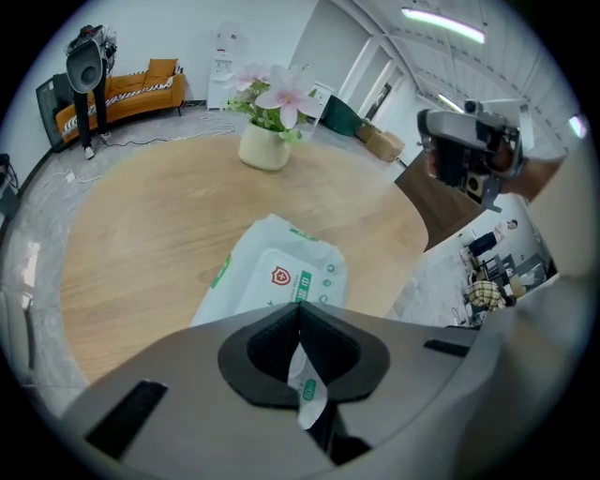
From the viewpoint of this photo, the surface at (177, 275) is 11.9 cm away.
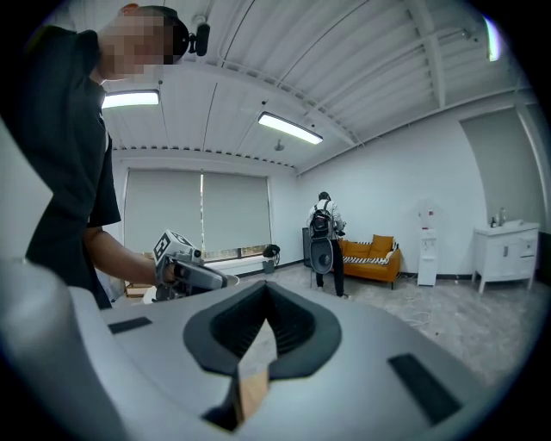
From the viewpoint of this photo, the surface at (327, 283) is 213.5 cm away.
